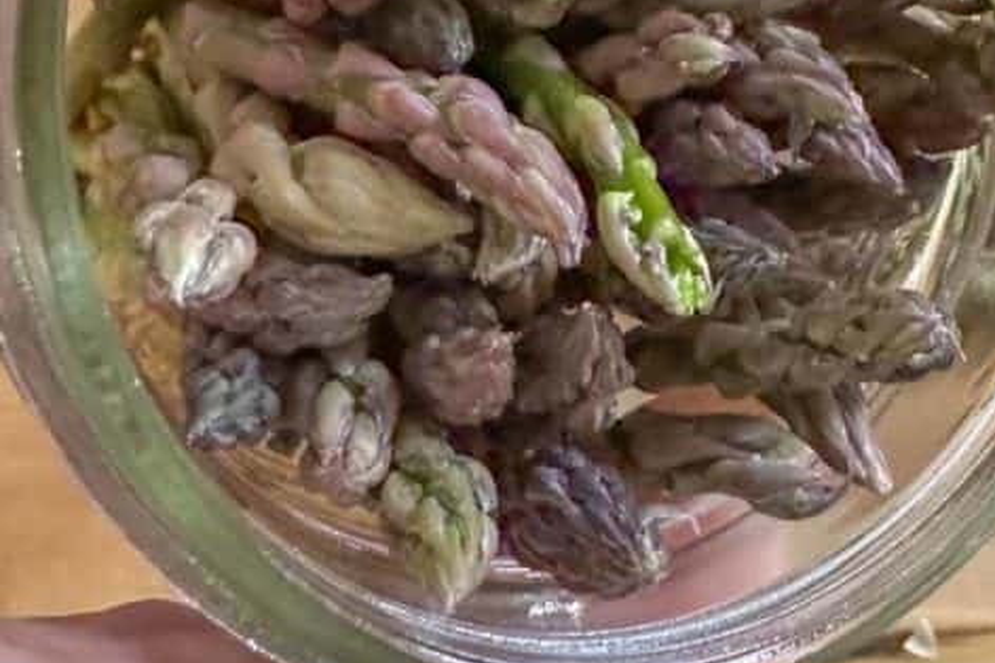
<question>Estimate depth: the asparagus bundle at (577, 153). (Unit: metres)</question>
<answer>0.246 m.</answer>
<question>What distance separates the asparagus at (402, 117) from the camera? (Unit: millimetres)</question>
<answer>244 mm.</answer>
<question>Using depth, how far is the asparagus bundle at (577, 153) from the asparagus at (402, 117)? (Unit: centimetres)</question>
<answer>1.3 cm.</answer>
